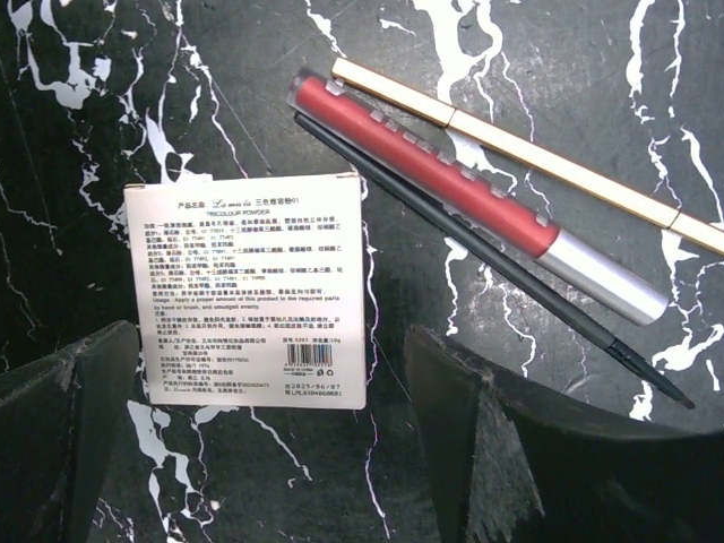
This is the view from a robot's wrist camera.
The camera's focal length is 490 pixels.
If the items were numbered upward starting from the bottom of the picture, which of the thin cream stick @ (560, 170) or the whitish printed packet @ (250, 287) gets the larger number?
the thin cream stick
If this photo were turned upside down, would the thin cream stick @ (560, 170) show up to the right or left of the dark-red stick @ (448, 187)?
left
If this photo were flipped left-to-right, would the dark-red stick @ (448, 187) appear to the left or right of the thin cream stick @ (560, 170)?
right
